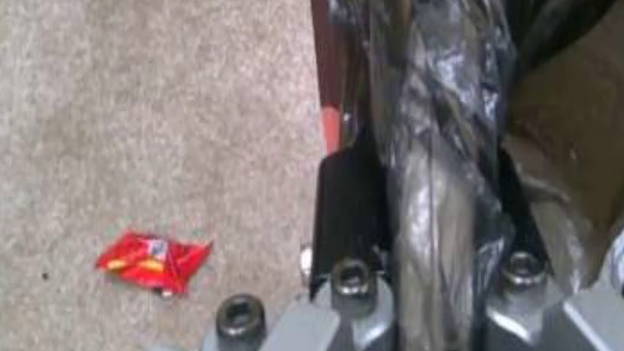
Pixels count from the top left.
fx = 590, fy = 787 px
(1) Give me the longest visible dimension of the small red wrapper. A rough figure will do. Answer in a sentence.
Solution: The physical length of the small red wrapper comes to roughly 7 cm.
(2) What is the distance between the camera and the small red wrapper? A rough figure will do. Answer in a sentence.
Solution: The z-distance from the camera to the small red wrapper is 44 cm.
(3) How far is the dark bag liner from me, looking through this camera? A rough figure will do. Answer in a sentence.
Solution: The range from the camera to the dark bag liner is 11 cm.
